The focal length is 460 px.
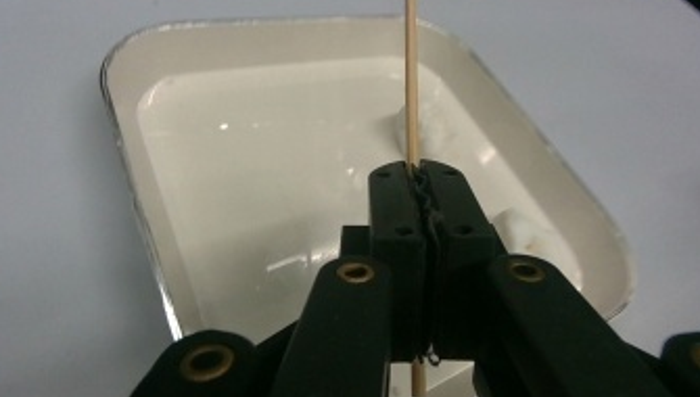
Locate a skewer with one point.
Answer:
(410, 51)

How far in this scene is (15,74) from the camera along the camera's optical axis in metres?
0.15

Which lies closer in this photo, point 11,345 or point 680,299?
point 11,345

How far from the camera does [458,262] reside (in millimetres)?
80

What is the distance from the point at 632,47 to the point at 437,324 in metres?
0.31

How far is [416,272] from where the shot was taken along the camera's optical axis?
0.08 m

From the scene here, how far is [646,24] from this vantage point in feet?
1.10

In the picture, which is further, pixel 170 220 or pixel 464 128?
pixel 464 128

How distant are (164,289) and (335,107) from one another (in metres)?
0.10

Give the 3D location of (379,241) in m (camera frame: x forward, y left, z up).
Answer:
(0.081, -0.005, -0.008)

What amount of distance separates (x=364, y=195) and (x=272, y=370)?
0.330 ft

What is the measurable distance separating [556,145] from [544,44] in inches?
3.54

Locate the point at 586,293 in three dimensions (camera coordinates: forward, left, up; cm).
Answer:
(16.1, -8.6, -3.5)

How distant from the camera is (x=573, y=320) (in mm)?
64

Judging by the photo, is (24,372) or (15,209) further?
(15,209)

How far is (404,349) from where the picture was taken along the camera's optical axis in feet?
0.28

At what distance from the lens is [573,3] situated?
0.32 metres

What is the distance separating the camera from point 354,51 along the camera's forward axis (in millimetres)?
201
